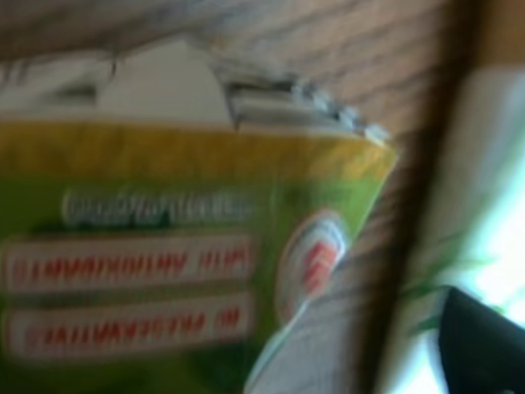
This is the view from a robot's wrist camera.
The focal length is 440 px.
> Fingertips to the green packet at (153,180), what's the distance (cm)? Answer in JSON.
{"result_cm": 5.4}
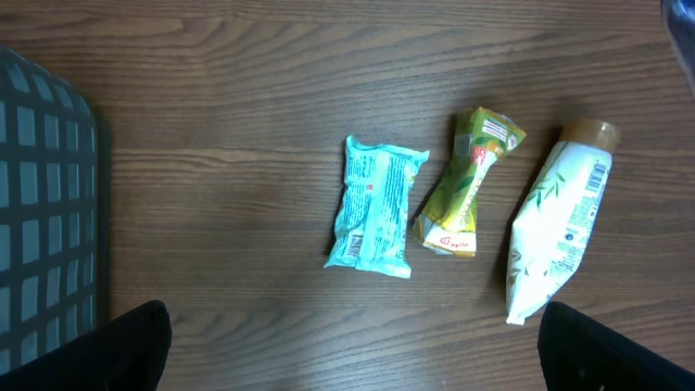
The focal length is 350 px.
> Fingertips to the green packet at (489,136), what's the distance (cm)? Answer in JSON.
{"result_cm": 24.7}
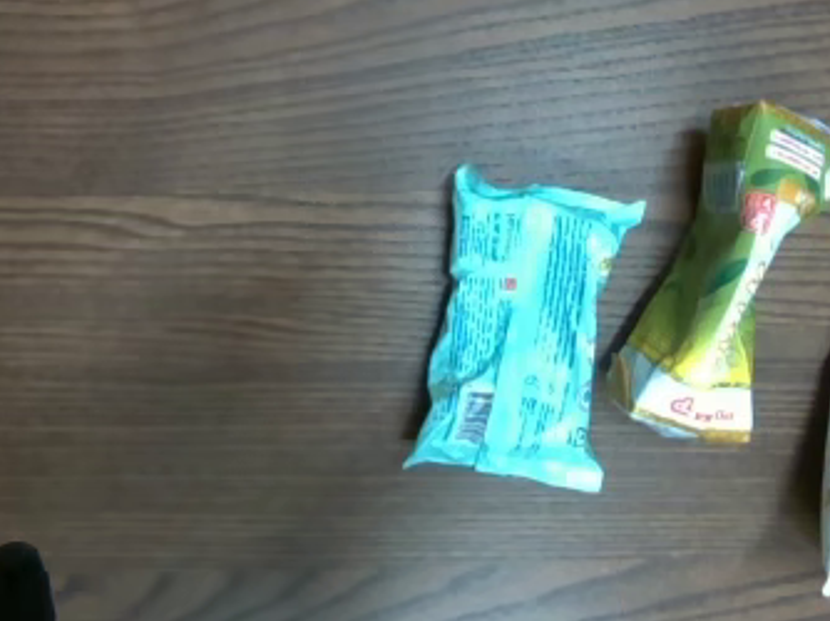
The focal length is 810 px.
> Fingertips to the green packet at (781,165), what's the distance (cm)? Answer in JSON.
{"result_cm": 24.9}
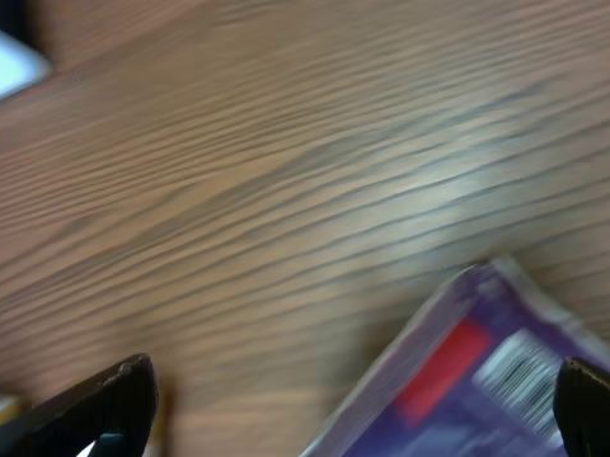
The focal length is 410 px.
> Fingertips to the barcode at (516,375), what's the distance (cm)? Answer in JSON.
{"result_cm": 12.0}
